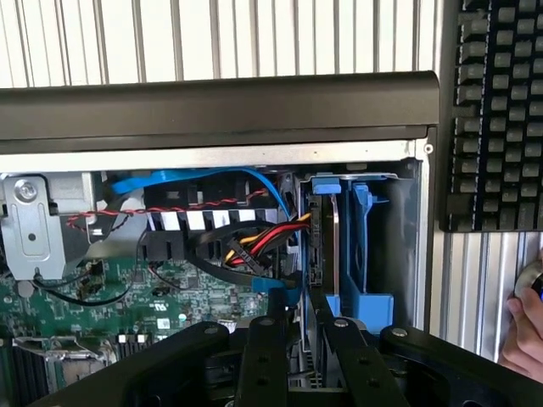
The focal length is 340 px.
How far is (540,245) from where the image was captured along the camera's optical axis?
364mm

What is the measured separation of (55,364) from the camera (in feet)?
1.227

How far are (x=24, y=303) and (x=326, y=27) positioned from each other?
442 millimetres

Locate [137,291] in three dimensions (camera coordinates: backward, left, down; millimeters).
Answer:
(-362, 145, 92)

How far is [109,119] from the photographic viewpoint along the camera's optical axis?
0.184m

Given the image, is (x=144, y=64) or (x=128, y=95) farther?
(x=144, y=64)

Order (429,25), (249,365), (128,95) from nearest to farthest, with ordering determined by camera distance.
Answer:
(249,365) < (128,95) < (429,25)

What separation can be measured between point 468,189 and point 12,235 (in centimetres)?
40.6

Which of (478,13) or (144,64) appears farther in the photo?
(144,64)

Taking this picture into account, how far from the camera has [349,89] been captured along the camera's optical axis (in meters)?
0.179

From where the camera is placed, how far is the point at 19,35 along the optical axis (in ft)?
1.130

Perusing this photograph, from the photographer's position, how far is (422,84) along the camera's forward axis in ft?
0.587

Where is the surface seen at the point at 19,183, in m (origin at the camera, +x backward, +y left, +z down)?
(-0.263, 0.201, -0.019)

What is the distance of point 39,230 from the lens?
0.267 metres

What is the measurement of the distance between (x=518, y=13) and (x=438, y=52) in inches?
2.65

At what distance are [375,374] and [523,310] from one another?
379 millimetres

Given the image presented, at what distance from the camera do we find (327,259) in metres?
0.211

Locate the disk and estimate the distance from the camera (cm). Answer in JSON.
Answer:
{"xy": [324, 246], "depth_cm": 21.0}

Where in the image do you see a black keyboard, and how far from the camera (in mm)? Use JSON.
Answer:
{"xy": [496, 111], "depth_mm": 312}
